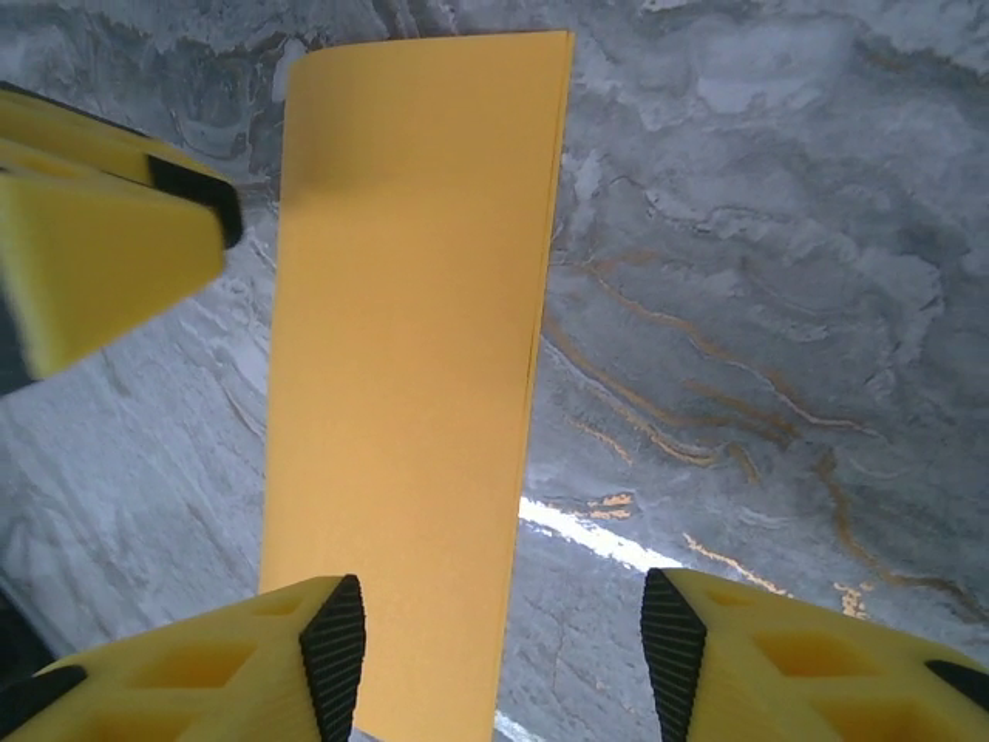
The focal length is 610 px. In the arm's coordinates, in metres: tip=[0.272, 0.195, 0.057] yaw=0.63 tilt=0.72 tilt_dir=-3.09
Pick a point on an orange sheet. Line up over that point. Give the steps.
Orange sheet: at (424, 142)
Spot straight below the gripper: (626, 521)
Error right in the image ≈ -0.053 m
Error up in the image ≈ 0.089 m
Image right, in the arm's axes = (cos(yaw), sin(yaw)) = (cos(0.63), sin(0.63)) = (0.808, 0.589)
Image up, in the arm's axes = (-sin(yaw), cos(yaw)) = (-0.589, 0.808)
Move = error right × image right + error up × image up = -0.053 × (0.808, 0.589) + 0.089 × (-0.589, 0.808) = (-0.095, 0.041) m
Target = tip + move = (0.272, 0.195) + (-0.095, 0.041) = (0.177, 0.236) m
Length of the move = √((-0.095)² + 0.041²) = 0.103 m
Lined up to begin with (within 0.02 m)? 0.103 ≥ 0.02, so no
